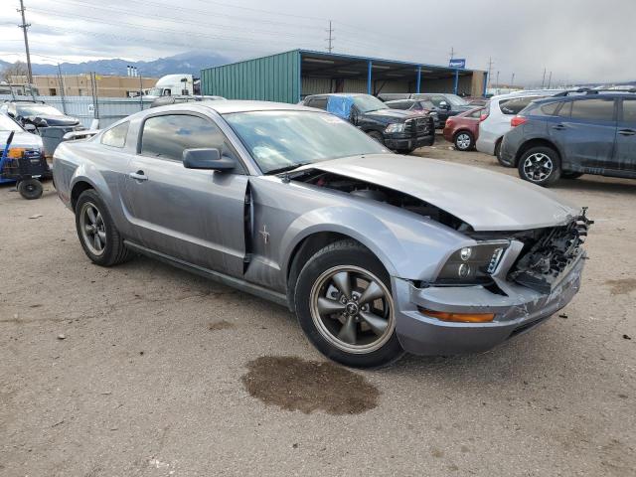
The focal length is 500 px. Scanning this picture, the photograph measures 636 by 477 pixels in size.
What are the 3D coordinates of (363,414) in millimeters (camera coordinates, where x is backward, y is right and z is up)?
(-2574, 231, -902)

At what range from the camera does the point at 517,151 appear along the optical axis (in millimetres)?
9219

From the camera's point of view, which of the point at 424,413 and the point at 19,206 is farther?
the point at 19,206

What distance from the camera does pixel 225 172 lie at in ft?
11.4

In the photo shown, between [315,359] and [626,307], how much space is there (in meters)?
2.55

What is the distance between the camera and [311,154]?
3.71 meters

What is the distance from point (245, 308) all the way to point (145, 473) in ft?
5.92

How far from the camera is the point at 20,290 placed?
4309mm

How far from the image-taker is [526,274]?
107 inches

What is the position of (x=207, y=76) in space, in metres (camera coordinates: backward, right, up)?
(-28.48, -6.27, 9.20)

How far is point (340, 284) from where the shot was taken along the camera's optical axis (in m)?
2.91

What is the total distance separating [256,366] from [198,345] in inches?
19.5

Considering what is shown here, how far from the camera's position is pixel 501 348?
129 inches

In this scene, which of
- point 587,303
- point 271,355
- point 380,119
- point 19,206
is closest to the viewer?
point 271,355

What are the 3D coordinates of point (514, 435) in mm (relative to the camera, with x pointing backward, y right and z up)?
(-2414, 942, -946)

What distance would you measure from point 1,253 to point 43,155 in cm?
420

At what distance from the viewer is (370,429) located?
2.46m

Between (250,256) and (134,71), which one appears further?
(134,71)

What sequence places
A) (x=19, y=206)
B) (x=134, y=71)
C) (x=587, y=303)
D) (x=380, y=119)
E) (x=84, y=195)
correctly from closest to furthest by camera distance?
(x=587, y=303) < (x=84, y=195) < (x=19, y=206) < (x=380, y=119) < (x=134, y=71)

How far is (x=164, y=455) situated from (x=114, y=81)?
5704cm

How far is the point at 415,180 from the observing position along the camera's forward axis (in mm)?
3008

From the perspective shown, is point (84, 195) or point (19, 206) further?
point (19, 206)

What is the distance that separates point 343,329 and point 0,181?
8.62 m
